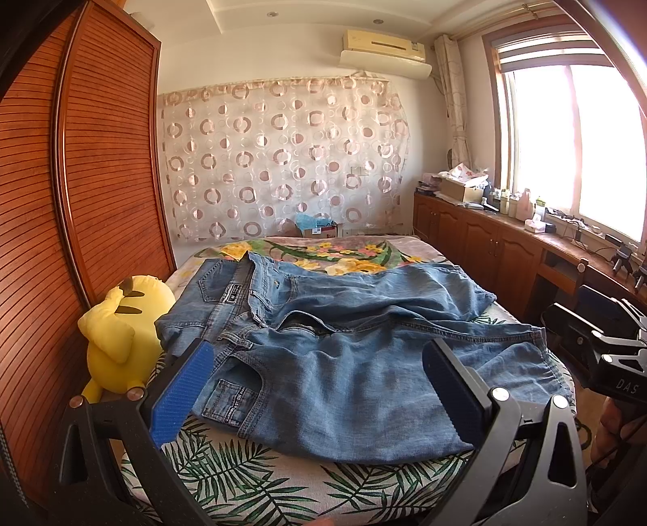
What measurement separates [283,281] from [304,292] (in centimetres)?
5.9

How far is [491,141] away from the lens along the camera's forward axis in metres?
1.44

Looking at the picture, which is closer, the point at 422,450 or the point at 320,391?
the point at 422,450

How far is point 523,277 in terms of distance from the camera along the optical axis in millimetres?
1093

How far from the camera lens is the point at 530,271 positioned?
3.392ft

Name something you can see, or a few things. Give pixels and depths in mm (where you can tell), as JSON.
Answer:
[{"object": "window", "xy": [574, 138]}, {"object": "bed", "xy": [259, 482], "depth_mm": 178}, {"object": "circle-patterned curtain", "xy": [279, 158], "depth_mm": 1906}]

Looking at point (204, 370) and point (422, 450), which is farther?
point (422, 450)

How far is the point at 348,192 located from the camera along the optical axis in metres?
2.10

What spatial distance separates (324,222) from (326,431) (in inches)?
76.89

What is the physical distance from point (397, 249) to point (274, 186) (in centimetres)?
116.1

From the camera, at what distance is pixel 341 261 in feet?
4.23

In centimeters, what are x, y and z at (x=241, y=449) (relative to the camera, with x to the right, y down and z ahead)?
(-8.2, 19.0, 21.2)

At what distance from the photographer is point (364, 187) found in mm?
2080

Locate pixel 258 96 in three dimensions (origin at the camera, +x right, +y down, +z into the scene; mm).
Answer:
(-488, -1443, 1645)

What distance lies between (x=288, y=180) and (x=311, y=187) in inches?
7.84

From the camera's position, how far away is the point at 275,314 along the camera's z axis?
39.8cm

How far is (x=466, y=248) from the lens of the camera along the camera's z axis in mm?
1586

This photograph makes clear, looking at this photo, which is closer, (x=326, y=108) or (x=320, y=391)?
(x=320, y=391)
